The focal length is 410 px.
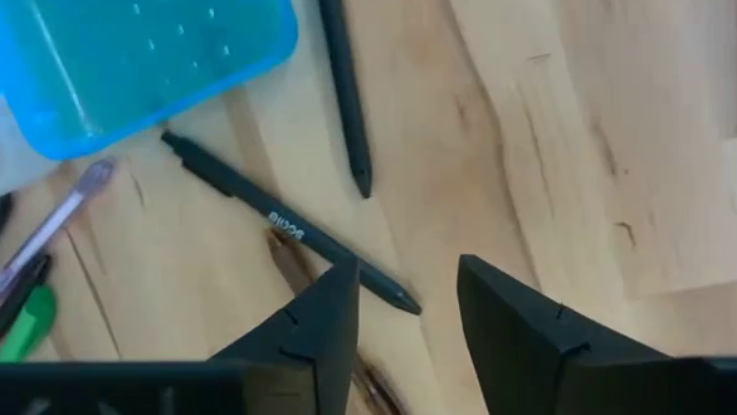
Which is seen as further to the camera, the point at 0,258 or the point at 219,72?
the point at 0,258

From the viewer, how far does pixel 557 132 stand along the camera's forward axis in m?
0.159

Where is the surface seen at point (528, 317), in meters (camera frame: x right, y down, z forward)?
(0.028, 0.019, 0.070)

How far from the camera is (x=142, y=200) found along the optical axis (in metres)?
0.210

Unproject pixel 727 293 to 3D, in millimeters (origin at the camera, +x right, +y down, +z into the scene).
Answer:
(140, 34, 155)

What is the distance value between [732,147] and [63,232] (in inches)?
12.34

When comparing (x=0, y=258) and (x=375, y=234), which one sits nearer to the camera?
(x=375, y=234)

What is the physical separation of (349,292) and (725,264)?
0.158 metres

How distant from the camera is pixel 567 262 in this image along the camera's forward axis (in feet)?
0.548

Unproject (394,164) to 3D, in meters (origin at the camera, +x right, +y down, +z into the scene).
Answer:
(0.011, -0.019, 0.176)

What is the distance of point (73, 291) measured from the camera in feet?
0.766

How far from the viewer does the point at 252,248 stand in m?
0.201

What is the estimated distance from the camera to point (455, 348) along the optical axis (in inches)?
7.33

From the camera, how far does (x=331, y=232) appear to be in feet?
0.620

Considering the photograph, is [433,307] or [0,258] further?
[0,258]

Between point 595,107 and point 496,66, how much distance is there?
0.134ft

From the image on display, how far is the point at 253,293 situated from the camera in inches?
8.10

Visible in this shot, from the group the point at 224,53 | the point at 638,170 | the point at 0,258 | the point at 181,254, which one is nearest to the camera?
the point at 638,170

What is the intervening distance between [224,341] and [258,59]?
0.142 meters

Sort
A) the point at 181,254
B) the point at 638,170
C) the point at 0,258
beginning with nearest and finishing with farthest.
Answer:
the point at 638,170, the point at 181,254, the point at 0,258

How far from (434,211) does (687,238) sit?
0.098 meters

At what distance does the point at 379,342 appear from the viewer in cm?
19.5

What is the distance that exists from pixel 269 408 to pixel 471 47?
6.08 inches
